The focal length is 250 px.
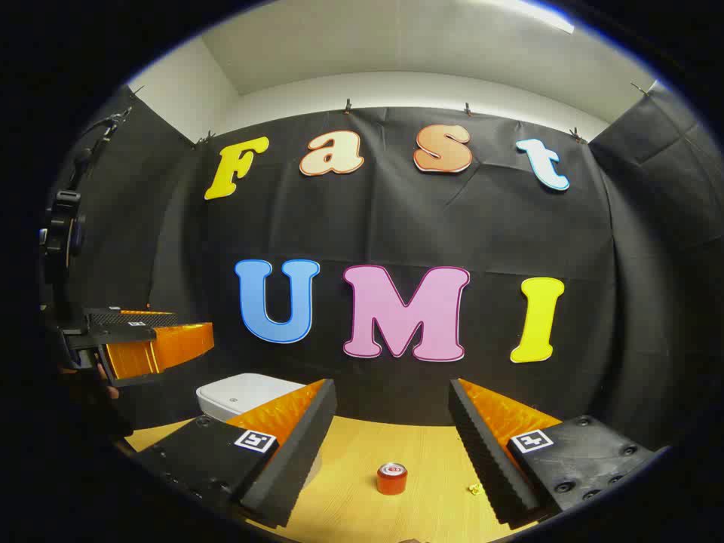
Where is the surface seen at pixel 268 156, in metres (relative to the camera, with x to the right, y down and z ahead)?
(-0.354, -0.474, 0.739)

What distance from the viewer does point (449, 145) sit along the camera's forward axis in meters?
0.69

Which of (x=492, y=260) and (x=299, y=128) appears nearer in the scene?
(x=492, y=260)

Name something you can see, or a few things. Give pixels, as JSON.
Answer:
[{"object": "small red pop can", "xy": [391, 478]}]

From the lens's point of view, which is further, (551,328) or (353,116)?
(353,116)

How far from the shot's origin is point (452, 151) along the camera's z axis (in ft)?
2.25

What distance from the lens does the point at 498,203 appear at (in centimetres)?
63.5

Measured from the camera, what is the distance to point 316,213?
74.5 centimetres

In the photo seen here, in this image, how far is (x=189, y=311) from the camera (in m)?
0.70

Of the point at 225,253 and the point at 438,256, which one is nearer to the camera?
the point at 438,256

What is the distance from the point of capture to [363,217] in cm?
71.2

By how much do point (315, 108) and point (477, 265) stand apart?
98.3 cm

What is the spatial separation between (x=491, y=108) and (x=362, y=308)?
1102 mm

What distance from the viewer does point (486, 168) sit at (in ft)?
2.14

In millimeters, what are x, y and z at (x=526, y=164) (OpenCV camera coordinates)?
(571, -444, 627)

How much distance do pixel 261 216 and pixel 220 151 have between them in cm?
43.2

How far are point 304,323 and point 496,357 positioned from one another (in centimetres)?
60.0

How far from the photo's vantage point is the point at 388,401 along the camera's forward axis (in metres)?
0.66
